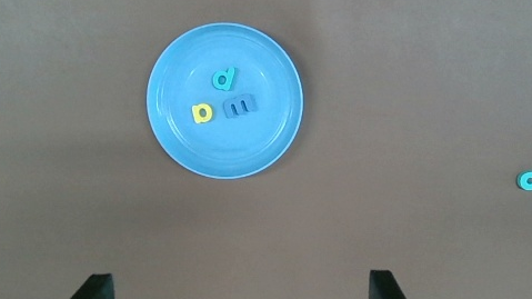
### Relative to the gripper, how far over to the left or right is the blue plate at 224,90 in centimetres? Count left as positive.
5.0

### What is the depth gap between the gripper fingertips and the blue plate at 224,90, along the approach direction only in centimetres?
40.3

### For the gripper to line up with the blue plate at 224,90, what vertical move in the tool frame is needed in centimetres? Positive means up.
6.2

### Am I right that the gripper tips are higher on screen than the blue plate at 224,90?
no

